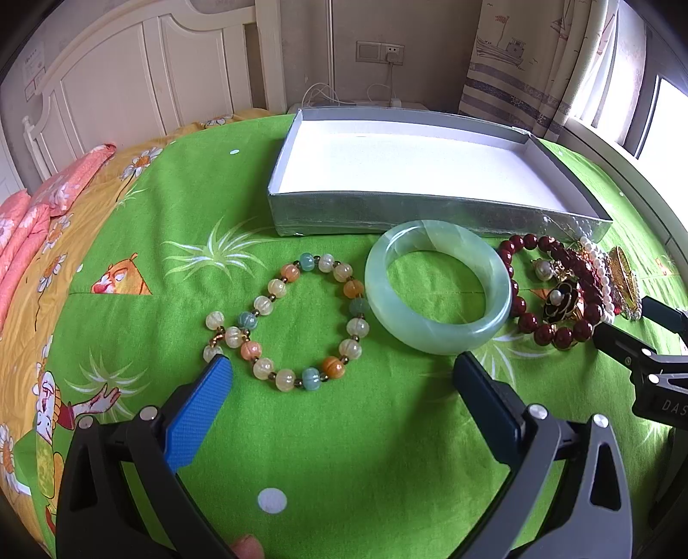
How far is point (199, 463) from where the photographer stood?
0.277ft

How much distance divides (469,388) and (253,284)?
11.9 centimetres

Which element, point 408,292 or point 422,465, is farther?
point 408,292

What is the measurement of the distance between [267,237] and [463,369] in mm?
134

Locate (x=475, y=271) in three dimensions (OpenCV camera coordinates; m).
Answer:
(0.077, -0.007, 0.141)

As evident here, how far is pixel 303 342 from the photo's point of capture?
4.76 inches

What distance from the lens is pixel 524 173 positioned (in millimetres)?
226

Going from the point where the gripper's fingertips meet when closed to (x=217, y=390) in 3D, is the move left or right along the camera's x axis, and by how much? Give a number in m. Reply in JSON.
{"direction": "left", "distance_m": 0.051}

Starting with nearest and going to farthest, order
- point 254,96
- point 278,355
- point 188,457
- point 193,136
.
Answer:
1. point 188,457
2. point 278,355
3. point 193,136
4. point 254,96

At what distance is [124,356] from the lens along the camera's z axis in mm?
111

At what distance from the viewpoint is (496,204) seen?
0.452 ft

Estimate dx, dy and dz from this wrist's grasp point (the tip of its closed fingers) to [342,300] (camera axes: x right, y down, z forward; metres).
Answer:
(0.000, -0.026, 0.003)

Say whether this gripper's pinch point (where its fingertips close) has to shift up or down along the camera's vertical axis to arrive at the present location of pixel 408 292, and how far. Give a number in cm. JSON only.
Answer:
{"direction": "up", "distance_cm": 3.0}

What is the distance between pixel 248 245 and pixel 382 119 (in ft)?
0.66

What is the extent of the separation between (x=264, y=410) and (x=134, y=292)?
0.12m

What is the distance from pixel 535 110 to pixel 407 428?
805 mm

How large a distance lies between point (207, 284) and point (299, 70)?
0.95 m

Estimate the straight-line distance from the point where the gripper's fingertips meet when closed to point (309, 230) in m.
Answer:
0.07

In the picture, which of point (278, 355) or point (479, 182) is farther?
point (479, 182)

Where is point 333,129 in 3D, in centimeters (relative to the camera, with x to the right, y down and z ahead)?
(-1.1, -16.5, 25.1)

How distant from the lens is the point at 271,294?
0.13m

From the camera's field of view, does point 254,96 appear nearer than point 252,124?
No

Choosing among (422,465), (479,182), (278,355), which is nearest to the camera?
(422,465)

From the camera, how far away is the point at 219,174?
21.6cm

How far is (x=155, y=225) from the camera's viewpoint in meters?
0.17

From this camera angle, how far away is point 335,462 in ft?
0.29

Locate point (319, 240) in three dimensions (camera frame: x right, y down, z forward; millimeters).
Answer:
(-14, -26, 159)
